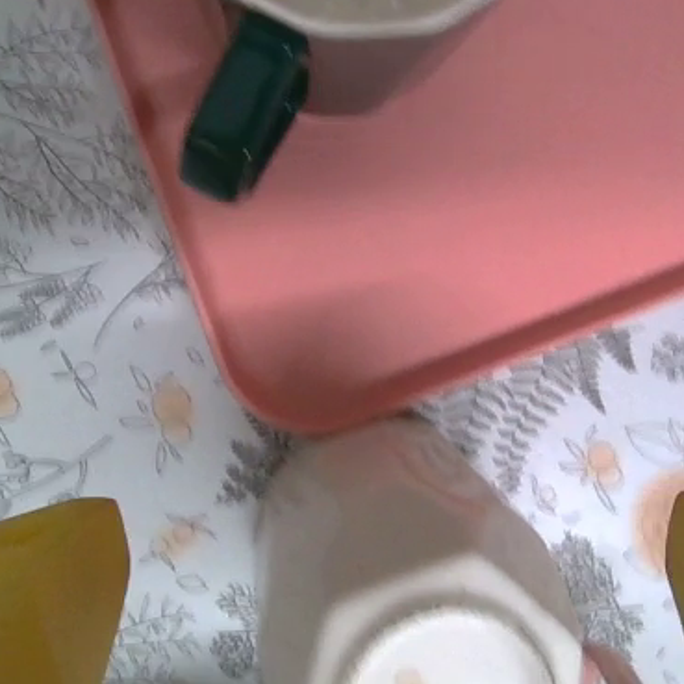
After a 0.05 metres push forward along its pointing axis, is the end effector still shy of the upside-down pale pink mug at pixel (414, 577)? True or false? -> false
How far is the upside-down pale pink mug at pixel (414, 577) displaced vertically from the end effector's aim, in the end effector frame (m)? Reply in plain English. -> The TCP, moving up or down in the tool frame to center on the upside-down pale pink mug at pixel (414, 577), needs to go 0.049 metres down.
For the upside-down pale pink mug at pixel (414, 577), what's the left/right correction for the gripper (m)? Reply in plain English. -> The lateral offset of the upside-down pale pink mug at pixel (414, 577) from the gripper fingertips is 0.004 metres to the right.
